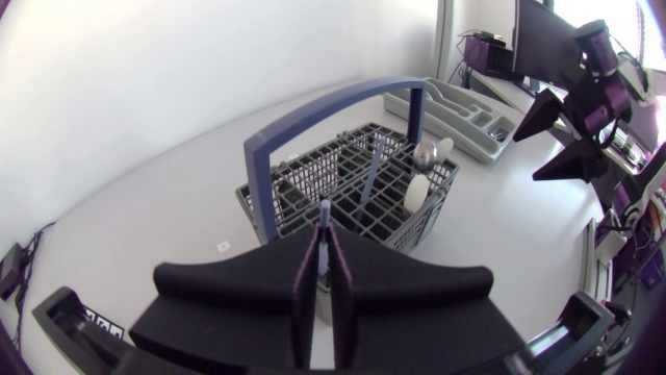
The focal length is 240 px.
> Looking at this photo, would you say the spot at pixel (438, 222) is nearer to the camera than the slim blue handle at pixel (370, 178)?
nope
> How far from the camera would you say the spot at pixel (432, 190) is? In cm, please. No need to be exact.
22 centimetres
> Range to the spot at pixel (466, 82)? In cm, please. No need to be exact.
123 centimetres
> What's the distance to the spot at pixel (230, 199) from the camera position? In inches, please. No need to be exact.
15 inches
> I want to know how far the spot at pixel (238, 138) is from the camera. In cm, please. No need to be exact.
55 centimetres
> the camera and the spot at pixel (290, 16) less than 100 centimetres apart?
yep
